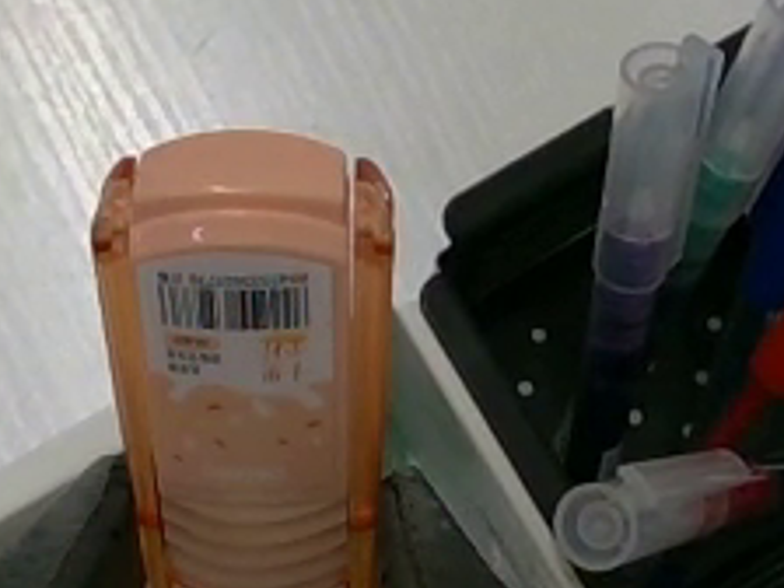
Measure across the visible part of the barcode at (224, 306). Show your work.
Real span ≈ 1.3 cm
Opposite edges: (159, 306), (309, 306)
Span in the image = 309 - 159 = 150 px
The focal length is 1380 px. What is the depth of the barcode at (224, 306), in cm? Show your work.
Depth = focal length · real span / span in the image = 1380 · 1.3 / 150 = 12.0 cm
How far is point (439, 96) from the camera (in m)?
0.311
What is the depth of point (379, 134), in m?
0.310
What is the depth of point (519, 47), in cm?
31.2
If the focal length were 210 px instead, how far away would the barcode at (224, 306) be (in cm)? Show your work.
Depth = focal length · real span / span in the image = 210 · 1.3 / 150 = 1.8 cm
